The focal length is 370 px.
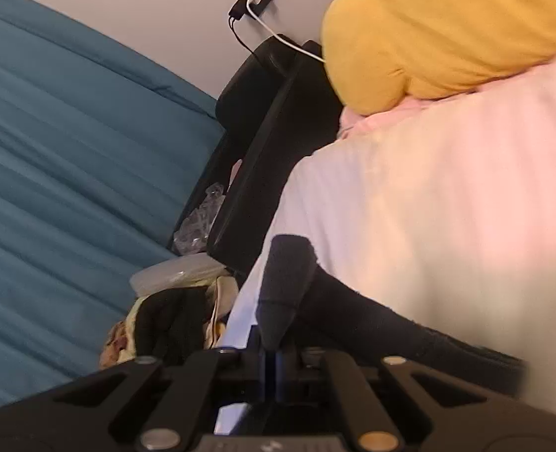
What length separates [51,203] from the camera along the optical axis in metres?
1.261

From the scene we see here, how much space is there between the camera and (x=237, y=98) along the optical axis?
135.6 cm

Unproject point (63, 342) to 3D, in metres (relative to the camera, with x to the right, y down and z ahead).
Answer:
(-0.843, 0.450, 1.224)

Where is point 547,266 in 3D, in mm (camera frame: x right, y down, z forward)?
(168, 23, 185)

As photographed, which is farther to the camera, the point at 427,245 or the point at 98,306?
the point at 98,306

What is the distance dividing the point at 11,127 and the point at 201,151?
85.9 centimetres

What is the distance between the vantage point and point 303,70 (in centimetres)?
98.1

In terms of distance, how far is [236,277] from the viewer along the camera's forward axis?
1.054m

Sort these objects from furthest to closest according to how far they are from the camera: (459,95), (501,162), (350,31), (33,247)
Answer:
(33,247) → (350,31) → (459,95) → (501,162)

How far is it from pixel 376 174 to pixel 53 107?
144.9 centimetres

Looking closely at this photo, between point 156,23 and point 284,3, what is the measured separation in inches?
22.69

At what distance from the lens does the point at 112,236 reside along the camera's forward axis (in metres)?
1.368

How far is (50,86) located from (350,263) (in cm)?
153.1

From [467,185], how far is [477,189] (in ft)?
0.041

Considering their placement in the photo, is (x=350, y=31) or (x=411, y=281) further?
(x=350, y=31)

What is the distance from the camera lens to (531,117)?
0.239 meters

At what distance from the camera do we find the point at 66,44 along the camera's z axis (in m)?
1.319

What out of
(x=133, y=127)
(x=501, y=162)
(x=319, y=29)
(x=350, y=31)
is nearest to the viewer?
(x=501, y=162)

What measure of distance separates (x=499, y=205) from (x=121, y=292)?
1404mm

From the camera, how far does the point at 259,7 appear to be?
100.1 cm

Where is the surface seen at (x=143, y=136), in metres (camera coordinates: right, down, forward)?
(-0.571, -0.385, 1.475)

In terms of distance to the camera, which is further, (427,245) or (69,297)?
(69,297)

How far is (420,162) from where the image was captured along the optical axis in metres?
0.337
